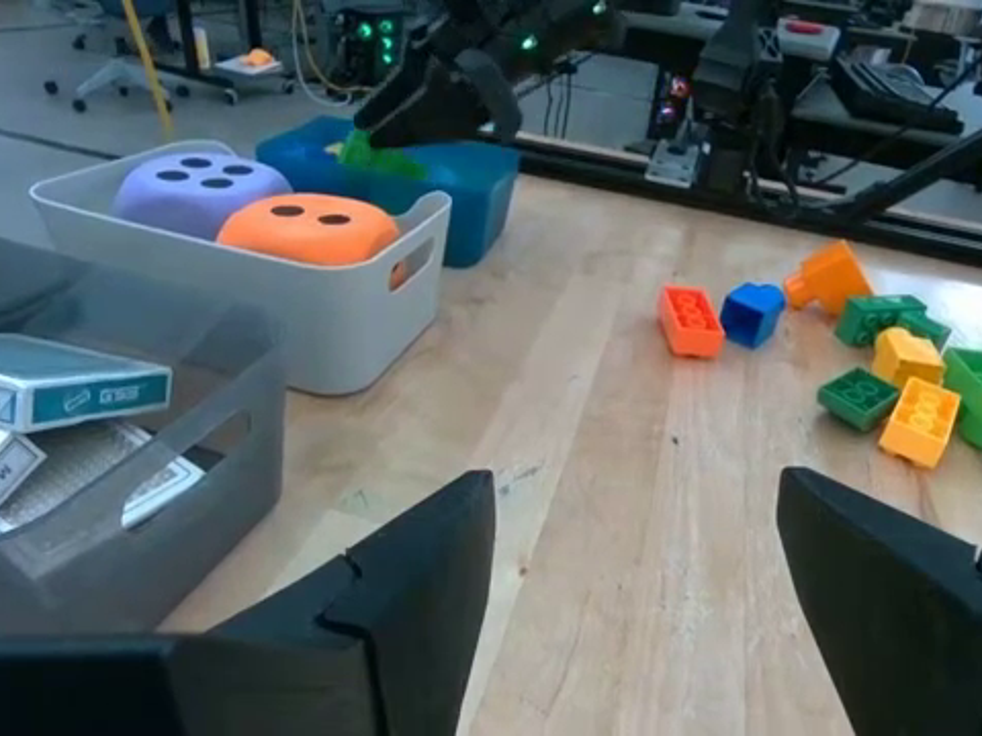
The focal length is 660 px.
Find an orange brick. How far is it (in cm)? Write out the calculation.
Pixel: (919, 428)
Edges: (894, 411), (951, 435)
Apparent size = √((951 - 894)² + (435 - 411)²) = 62 px
Actual size ≈ 3.4 cm
Distance from the camera = focal length × actual size / apparent size = 660 × 3.4 / 62 = 36.2 cm
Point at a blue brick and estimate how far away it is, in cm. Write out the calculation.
Pixel: (755, 303)
Edges: (736, 342), (763, 285)
Apparent size = √((763 - 736)² + (342 - 285)²) = 63 px
Actual size ≈ 4.8 cm
Distance from the camera = focal length × actual size / apparent size = 660 × 4.8 / 63 = 50.3 cm
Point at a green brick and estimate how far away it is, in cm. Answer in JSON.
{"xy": [860, 397], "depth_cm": 41.0}
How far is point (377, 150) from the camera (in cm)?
47.4
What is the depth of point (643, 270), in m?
0.567
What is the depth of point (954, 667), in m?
0.064
